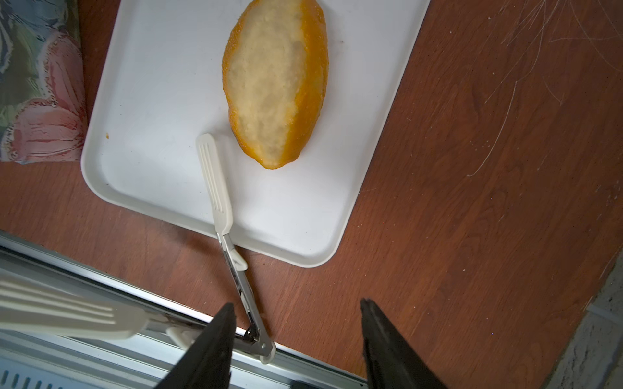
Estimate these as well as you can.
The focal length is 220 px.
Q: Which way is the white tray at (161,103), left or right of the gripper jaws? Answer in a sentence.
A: With the gripper as reference, the white tray at (161,103) sits to the left.
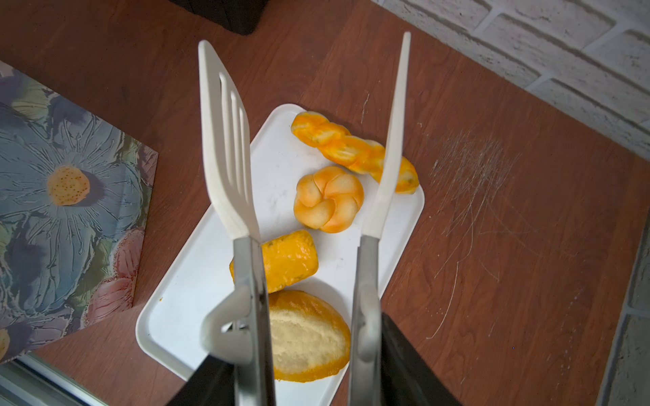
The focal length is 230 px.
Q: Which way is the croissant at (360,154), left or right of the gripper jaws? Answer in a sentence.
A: With the gripper as reference, the croissant at (360,154) sits to the right.
